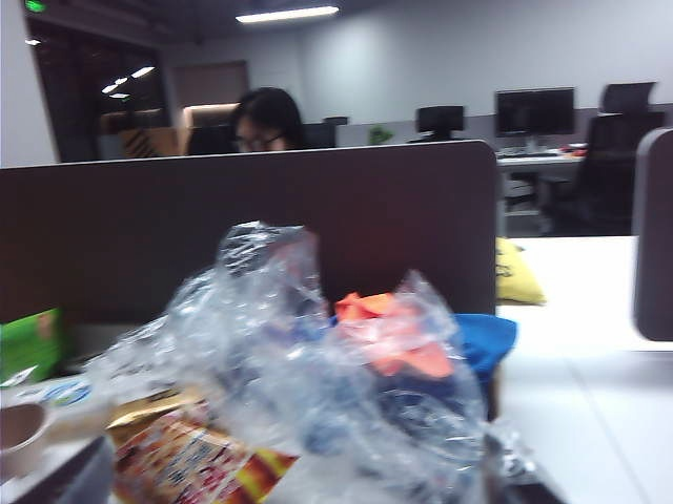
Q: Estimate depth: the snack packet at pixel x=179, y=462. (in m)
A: 0.469 metres.
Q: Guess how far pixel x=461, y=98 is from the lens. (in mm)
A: 4718 millimetres.
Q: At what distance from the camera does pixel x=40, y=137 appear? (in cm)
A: 367.4 centimetres.
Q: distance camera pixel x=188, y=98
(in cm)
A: 589.2 centimetres.
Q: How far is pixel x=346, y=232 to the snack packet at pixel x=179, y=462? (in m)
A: 0.429 metres.
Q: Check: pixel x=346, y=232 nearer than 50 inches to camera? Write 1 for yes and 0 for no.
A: 1
